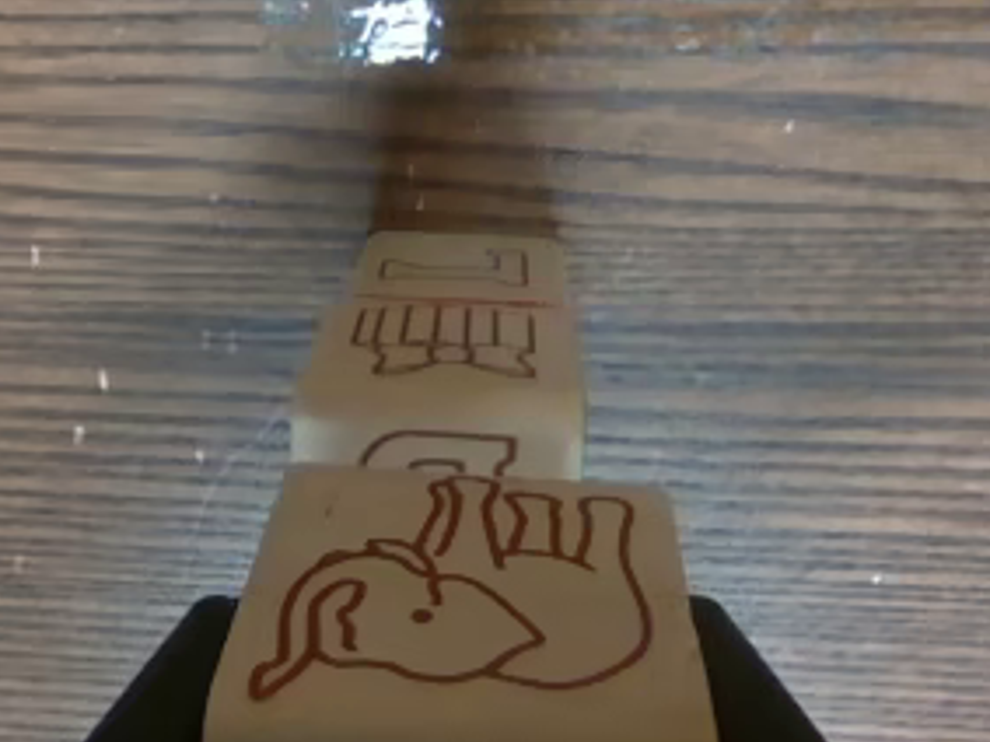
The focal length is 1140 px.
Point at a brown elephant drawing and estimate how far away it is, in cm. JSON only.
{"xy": [435, 607], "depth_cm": 8.1}
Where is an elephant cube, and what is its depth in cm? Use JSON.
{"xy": [460, 712], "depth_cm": 7.2}
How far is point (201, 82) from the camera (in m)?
0.169
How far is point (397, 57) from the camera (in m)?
0.166
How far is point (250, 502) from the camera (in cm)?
18.8
